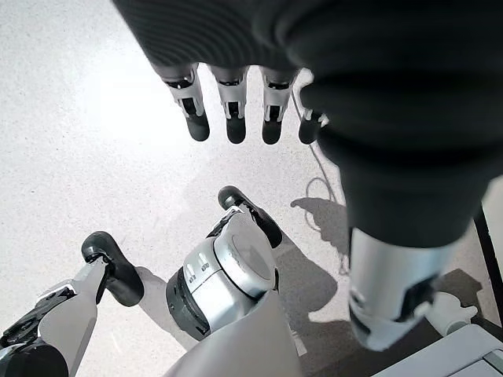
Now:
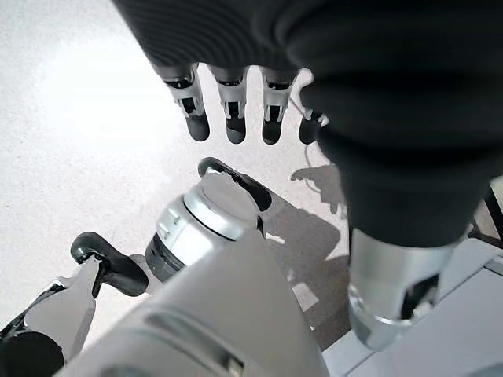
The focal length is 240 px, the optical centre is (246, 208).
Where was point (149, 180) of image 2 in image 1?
[171, 195]
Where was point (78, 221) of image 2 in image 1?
[95, 220]
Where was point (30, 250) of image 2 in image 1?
[41, 238]
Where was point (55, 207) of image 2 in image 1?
[76, 202]
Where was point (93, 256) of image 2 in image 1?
[101, 257]
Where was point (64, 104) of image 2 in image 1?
[112, 112]
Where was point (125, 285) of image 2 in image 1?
[122, 293]
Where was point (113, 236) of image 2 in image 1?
[123, 242]
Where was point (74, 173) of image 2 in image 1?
[103, 174]
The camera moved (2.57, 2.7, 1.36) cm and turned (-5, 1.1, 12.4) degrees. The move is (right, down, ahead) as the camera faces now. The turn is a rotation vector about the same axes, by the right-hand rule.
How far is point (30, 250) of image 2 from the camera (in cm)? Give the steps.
In image 1: (41, 238)
Lens distortion: small
Corrected for the turn = (41, 238) rotated by (5, -1.1, -12.4) degrees = (45, 261)
Disparity in x = 45 - 30 = 15 px
Pixels from centre = 45 - 246 = -201 px
Depth = (focal length · move right - pixels from centre · move ahead) / disparity = (240 · 2.57 - (-201) · 1.36) / 15 = (616.8 - (-273.36)) / 15 = 890.16 / 15 = 59.3 cm
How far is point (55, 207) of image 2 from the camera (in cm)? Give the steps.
In image 1: (76, 202)
Lens distortion: small
Corrected for the turn = (76, 202) rotated by (5, -1.1, -12.4) degrees = (70, 219)
Disparity in x = 70 - 55 = 15 px
Pixels from centre = 70 - 246 = -176 px
Depth = (focal length · move right - pixels from centre · move ahead) / disparity = (240 · 2.57 - (-176) · 1.36) / 15 = (616.8 - (-239.36)) / 15 = 856.16 / 15 = 57.1 cm
